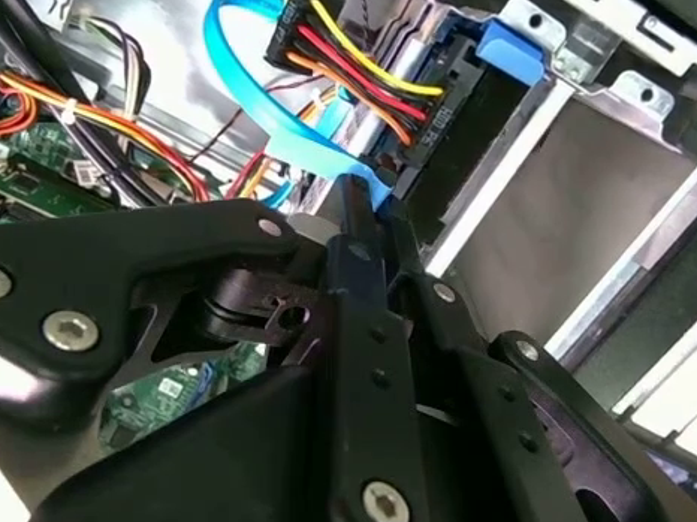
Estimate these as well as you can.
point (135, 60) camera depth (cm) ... 25
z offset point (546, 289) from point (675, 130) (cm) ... 8
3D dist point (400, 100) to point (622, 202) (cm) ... 10
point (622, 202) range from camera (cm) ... 21
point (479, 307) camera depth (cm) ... 28
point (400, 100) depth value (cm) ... 15
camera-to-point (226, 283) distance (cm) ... 10
